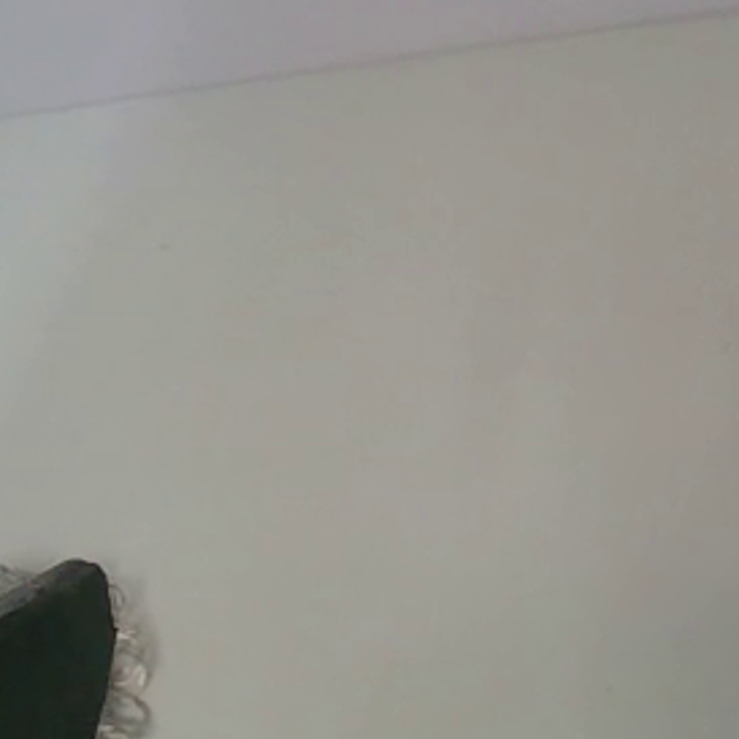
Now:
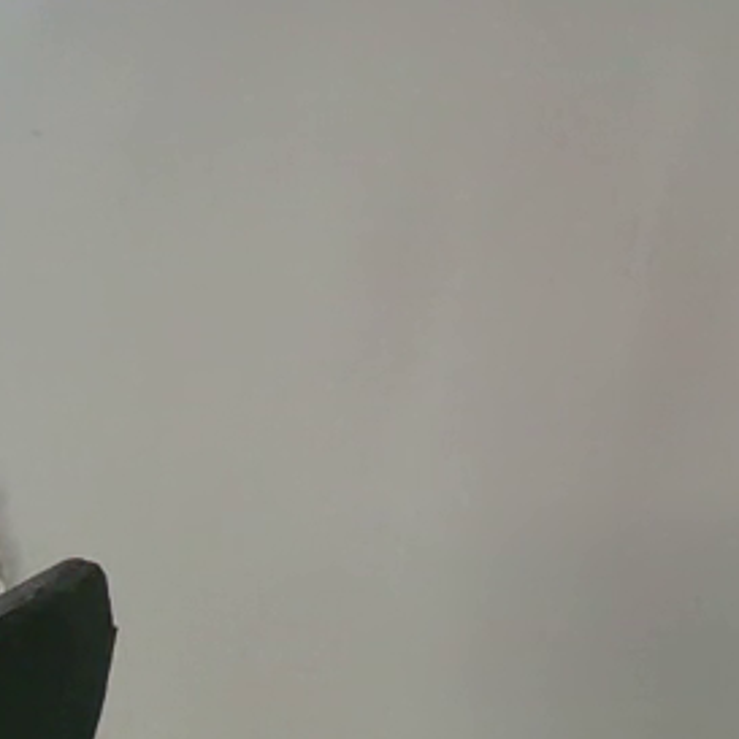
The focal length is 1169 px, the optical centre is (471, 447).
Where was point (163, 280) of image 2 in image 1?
[281, 376]
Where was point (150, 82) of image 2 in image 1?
[264, 193]
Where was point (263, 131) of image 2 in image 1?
[371, 231]
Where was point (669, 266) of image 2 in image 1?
out of view
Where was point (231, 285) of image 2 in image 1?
[344, 378]
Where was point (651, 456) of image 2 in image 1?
out of view
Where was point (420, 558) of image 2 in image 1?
[531, 632]
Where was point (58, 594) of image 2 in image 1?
on the gripper
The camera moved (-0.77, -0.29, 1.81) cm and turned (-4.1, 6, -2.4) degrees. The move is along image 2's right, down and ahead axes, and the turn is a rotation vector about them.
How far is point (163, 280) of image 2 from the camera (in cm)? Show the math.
Match in image 1: (281, 376)
Lens distortion: small
Corrected for the turn = (281, 376) rotated by (4.1, -6, 2.4) degrees = (156, 278)
Shift in x = 156 - 163 = -7 px, too small to triangulate
Depth by eye ≈ 57.7 cm
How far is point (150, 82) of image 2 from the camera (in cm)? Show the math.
Match in image 1: (264, 193)
Lens distortion: small
Corrected for the turn = (264, 193) rotated by (4.1, -6, 2.4) degrees = (143, 85)
Shift in x = 143 - 150 = -7 px, too small to triangulate
Depth by eye ≈ 67.6 cm
